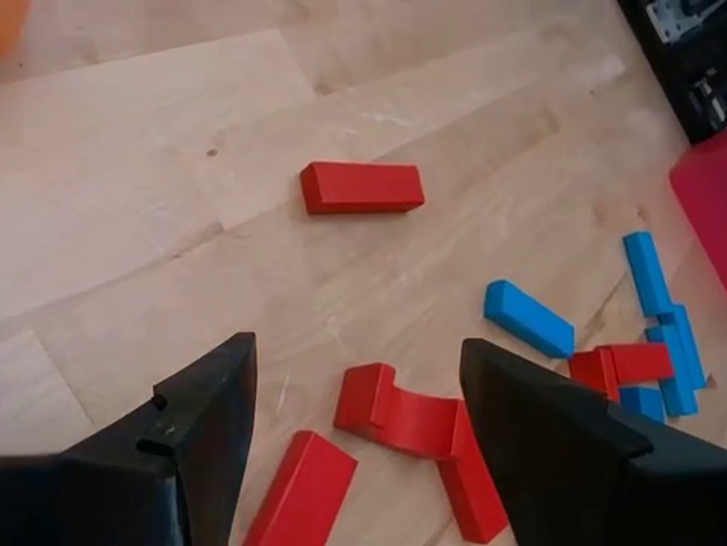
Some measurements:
Input: Need the vertical delta between the gripper's pointing axis and the red block at (346, 187) in gripper coordinates. [cm]
Output: up by 1.0
Input: To get the tool pointing straight at the blue brick at (674, 387), which way do I go and by how much, in cm?
Output: right by 29.1, down by 17.2
Input: Estimate the left/right move needed to align the gripper with the blue block at (514, 310). [cm]
Output: right by 11.7
Input: What's the along-axis gap between the gripper tips and the blue block at (514, 310), in cm?
Output: 19.6
